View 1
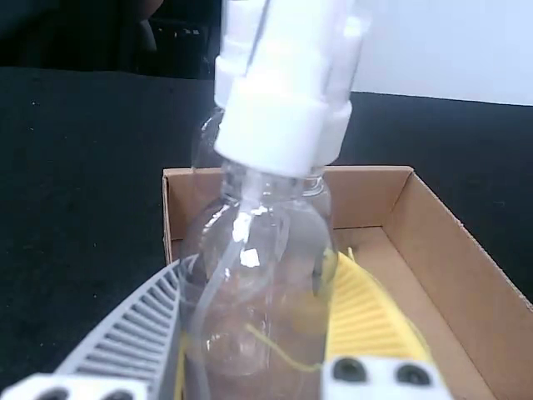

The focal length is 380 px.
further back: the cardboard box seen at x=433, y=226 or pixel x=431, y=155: Pixel x=431, y=155
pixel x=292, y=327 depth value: 9.5 cm
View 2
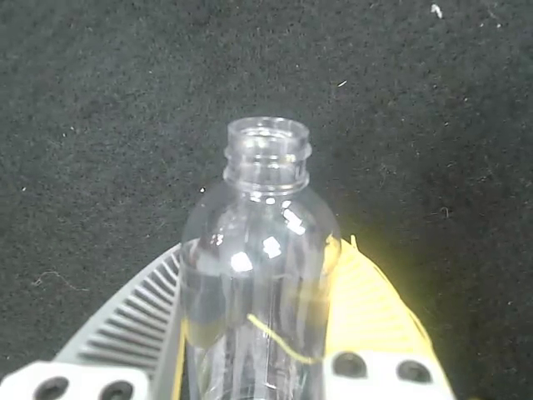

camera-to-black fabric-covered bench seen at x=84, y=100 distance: 14.4 cm
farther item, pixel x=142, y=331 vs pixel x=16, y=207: Pixel x=16, y=207
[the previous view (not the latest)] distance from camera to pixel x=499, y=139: 44.5 cm
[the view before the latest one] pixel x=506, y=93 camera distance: 75.7 cm
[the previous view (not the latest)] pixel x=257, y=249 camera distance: 9.0 cm
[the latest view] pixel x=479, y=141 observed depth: 13.9 cm
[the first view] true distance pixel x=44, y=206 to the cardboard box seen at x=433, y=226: 24.8 cm
